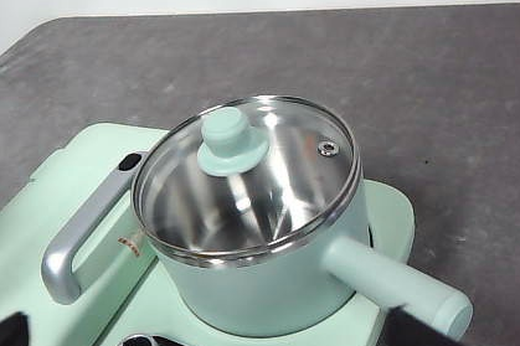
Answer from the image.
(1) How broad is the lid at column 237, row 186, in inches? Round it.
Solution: 4 inches
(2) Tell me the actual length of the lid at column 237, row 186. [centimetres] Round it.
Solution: 15 centimetres
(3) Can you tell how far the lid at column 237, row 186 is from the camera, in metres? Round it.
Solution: 0.35 metres
